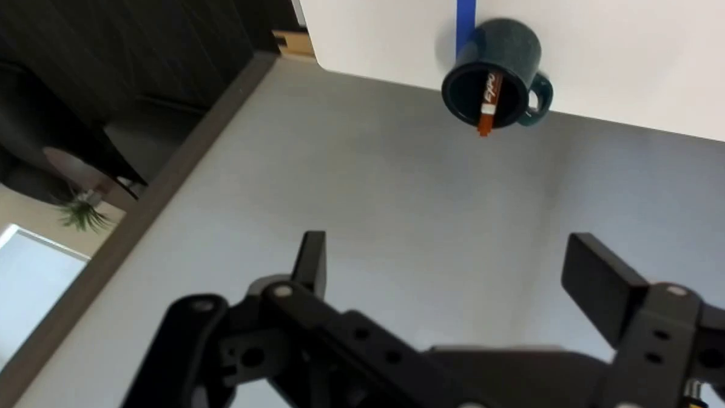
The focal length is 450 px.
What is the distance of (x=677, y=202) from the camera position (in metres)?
1.172

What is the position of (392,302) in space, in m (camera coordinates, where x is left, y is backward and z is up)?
(-0.078, -1.182, -0.261)

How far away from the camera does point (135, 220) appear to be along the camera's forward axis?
1575 mm

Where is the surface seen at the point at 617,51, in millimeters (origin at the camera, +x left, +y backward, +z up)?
(-286, -500, 171)

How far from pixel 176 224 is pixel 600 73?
135.0 centimetres

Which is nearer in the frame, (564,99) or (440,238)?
(564,99)

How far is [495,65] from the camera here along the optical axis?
490mm

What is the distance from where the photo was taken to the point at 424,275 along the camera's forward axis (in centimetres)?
120.3

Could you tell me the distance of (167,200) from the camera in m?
1.620

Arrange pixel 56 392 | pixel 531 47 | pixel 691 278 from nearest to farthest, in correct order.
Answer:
pixel 531 47 < pixel 691 278 < pixel 56 392

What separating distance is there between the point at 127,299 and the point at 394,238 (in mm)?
858

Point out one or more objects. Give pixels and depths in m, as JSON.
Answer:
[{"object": "cup", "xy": [508, 44], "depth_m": 0.510}]

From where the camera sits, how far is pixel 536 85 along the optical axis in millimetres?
561

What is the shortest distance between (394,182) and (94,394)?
1.042m

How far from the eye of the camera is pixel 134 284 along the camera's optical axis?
55.63 inches

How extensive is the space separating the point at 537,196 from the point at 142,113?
2120 mm

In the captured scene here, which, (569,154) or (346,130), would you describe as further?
(346,130)

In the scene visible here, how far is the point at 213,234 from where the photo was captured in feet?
4.710
